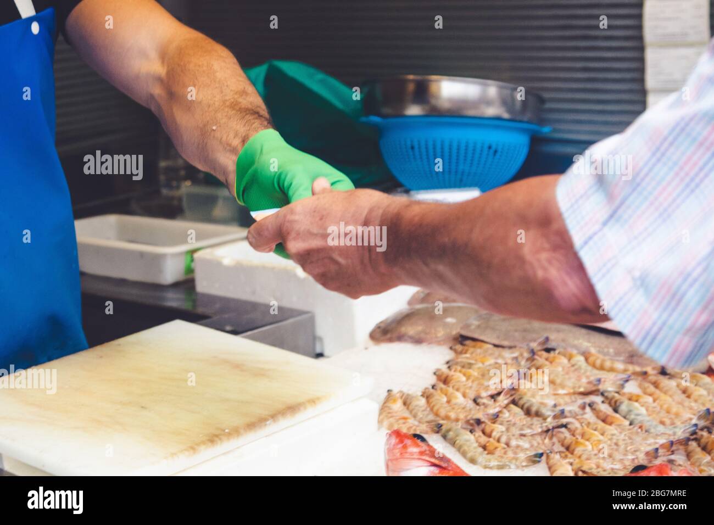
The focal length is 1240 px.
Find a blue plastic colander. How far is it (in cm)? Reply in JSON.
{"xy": [453, 149], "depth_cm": 231.2}
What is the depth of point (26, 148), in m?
1.737
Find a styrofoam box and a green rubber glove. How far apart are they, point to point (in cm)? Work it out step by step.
Styrofoam box: at (295, 292), depth ≈ 199.5 cm
Green rubber glove: at (278, 175), depth ≈ 167.6 cm
Offset across the image ≈ 16.6 cm
Depth offset = 199.5 - 167.6 = 31.9 cm
Total distance = √(offset across the image² + depth offset²) = √(16.6² + 31.9²) = 36.0 cm
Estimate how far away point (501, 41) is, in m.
2.582
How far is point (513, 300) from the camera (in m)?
1.325
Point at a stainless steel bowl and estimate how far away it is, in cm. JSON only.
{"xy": [450, 98], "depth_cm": 223.6}
